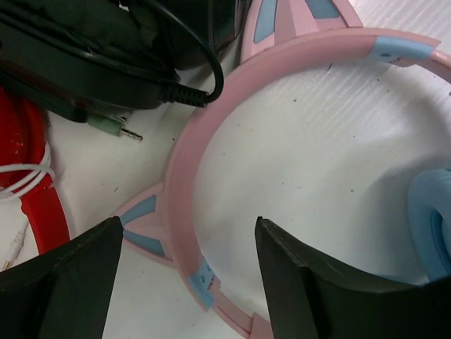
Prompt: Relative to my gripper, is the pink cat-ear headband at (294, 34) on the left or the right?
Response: right

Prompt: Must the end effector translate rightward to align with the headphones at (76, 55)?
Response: no

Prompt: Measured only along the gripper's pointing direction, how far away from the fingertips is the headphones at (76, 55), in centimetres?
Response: 2.0 cm

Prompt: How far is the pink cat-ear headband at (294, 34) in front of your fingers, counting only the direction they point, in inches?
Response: 2.3 in

